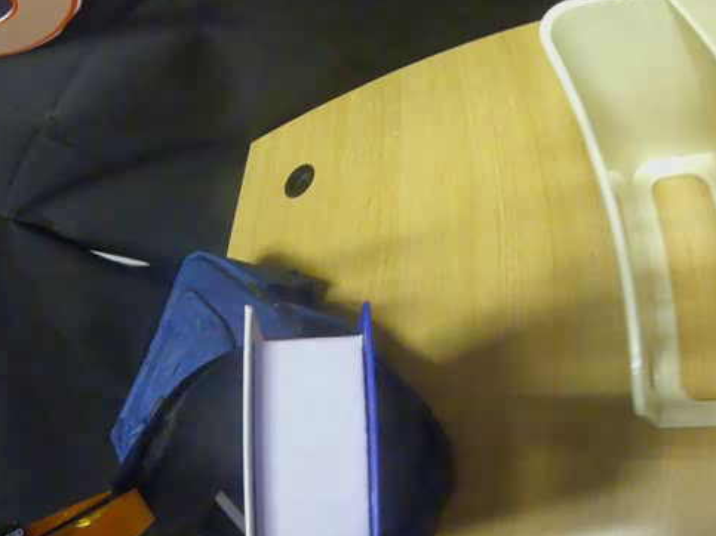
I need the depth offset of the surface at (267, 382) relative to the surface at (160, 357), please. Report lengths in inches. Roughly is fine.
-14 inches
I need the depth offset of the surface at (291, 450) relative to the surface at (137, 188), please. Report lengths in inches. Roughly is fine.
-25 inches
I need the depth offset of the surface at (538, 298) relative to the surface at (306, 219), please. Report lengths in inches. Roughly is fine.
-9 inches
